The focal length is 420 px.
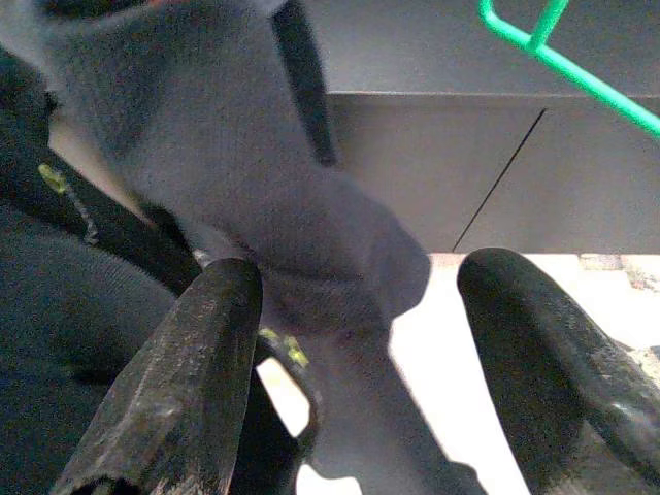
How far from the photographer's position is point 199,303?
0.237 ft

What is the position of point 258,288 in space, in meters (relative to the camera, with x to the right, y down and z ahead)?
(-0.015, 0.008, 0.083)

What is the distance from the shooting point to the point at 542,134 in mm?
418

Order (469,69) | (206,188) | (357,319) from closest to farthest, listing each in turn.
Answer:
(206,188) → (357,319) → (469,69)

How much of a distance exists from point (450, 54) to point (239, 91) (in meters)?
0.37

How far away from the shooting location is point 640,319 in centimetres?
85.1

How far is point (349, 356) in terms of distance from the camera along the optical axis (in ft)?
0.41

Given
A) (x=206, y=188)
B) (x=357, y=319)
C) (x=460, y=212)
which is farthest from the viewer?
(x=460, y=212)

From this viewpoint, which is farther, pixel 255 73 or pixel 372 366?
pixel 372 366

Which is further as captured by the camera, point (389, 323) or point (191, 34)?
point (389, 323)

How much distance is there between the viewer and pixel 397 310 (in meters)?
0.14

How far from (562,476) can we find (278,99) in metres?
0.07

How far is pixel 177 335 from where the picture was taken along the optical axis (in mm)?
65

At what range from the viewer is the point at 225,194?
8.1 cm

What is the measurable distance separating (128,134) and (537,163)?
1.585 ft

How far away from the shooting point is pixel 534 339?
6.9 centimetres

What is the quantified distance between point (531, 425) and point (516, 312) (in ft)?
0.06

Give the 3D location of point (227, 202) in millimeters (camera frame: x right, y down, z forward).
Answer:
(-21, -9, 82)

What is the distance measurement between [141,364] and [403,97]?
34.9 cm

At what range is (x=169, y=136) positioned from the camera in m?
0.07

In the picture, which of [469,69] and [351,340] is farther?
[469,69]

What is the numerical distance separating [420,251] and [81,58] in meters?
0.11

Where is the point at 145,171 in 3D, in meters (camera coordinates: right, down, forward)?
(-0.035, -0.014, 0.080)
